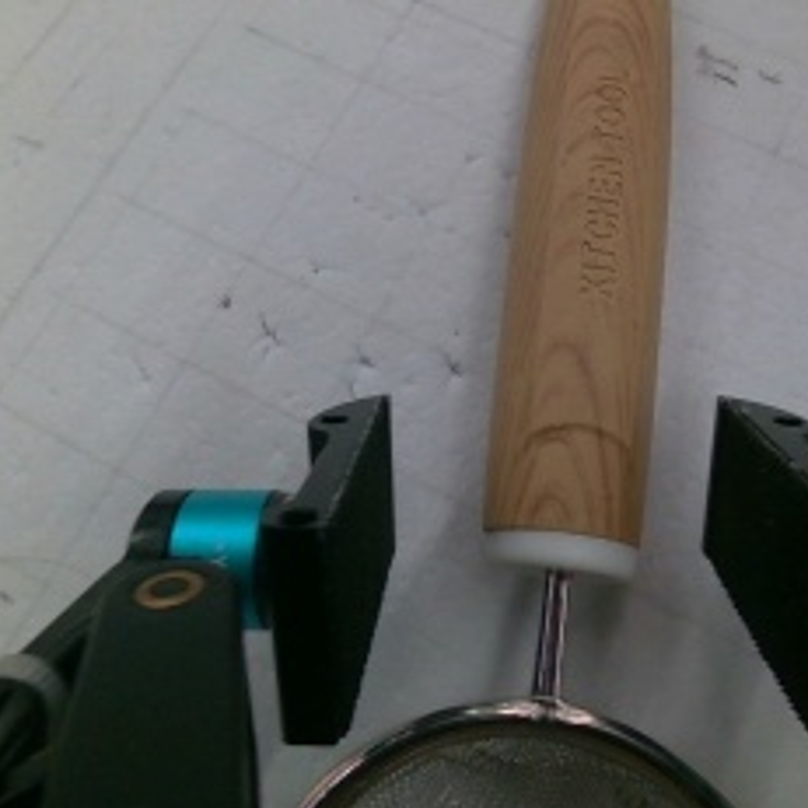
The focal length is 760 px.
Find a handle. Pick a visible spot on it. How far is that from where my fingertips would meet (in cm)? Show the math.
Where the fingertips would meet: at (544, 470), depth ≈ 11.4 cm
Handle: at (578, 334), depth ≈ 10.2 cm
Forward = object depth - fingertip depth = 10.2 - 11.4 = -1.2 cm
Right of the fingertips ≈ 0.4 cm
Down from the fingertips ≈ -1.9 cm
Straight-line distance = √(forward² + right² + down²) = √((-1.2)² + 0.4² + (-1.9)²) = 2.3 cm
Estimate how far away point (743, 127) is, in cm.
13.4
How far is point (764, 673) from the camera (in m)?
0.11
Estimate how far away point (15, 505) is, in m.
0.12
